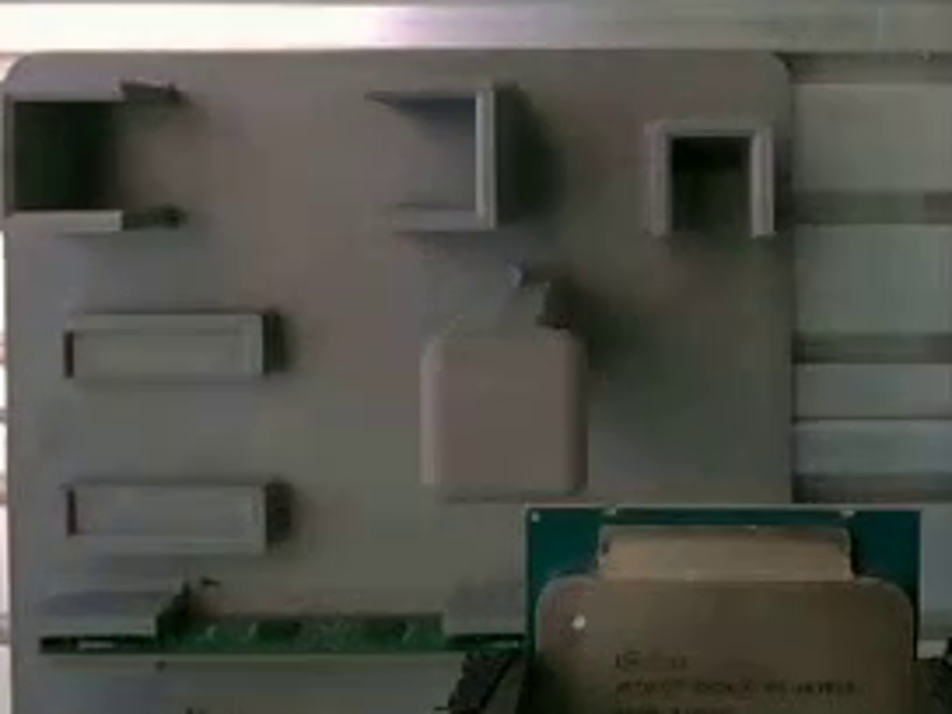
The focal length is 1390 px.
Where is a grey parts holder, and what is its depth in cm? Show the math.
Position in the image: (344, 306)
Edges: (11, 425), (788, 414)
Apparent size = √((788 − 11)² + (425 − 414)²) = 777 px
Physical size ≈ 21.5 cm
Depth = focal length × physical size ÷ apparent size = 1390 × 21.5 ÷ 777 = 38.5 cm
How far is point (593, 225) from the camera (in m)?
0.39
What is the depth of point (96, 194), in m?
0.38
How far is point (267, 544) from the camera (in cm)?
37.6
